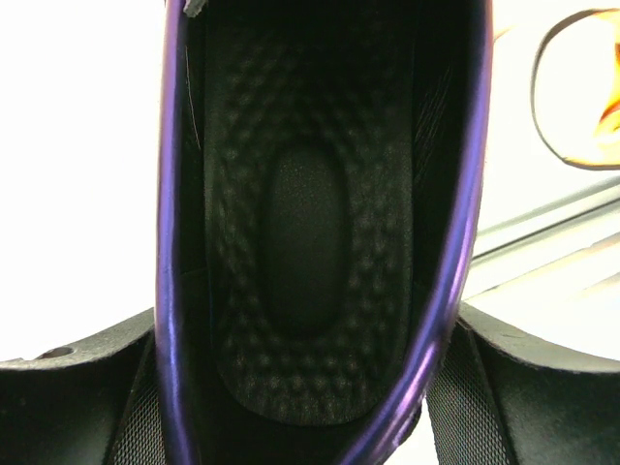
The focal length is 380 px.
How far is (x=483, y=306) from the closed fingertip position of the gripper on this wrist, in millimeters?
142

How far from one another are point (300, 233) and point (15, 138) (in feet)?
0.409

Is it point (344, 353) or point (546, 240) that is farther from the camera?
point (546, 240)

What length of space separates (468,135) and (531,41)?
128 millimetres

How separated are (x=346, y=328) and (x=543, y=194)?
0.184 meters

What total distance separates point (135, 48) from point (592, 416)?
185mm

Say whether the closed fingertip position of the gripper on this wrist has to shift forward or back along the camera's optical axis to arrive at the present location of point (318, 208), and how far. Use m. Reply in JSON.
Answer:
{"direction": "back", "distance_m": 0.026}

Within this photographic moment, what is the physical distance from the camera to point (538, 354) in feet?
0.237

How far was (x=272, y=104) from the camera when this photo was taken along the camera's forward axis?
125 mm

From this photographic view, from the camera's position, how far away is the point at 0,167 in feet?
0.495

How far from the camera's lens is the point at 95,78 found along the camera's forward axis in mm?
154

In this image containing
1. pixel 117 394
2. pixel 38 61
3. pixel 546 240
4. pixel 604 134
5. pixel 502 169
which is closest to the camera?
pixel 117 394

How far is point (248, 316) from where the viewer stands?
120mm

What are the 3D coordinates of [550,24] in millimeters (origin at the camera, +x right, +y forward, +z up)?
(111, 177, 99)

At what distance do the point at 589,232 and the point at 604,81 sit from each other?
11.9cm

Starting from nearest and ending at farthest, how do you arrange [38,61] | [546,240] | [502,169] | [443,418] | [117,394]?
[117,394] → [443,418] → [38,61] → [502,169] → [546,240]

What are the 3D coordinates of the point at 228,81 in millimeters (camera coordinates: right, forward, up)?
(-28, 123, 50)

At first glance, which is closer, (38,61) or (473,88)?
(473,88)

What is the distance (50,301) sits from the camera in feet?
0.542

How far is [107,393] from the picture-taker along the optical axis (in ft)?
0.227

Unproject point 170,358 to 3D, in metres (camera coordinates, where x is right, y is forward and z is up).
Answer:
(-0.031, 0.081, -0.027)

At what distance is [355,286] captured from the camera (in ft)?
0.394

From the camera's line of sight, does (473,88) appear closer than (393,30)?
Yes

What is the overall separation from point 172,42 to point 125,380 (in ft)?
0.254

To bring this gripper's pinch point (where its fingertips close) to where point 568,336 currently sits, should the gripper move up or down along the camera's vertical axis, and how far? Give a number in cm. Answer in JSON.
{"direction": "down", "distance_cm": 5.4}

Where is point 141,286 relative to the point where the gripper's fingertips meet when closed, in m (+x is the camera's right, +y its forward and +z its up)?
(-0.079, 0.026, -0.006)

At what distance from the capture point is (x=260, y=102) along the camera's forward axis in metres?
0.125
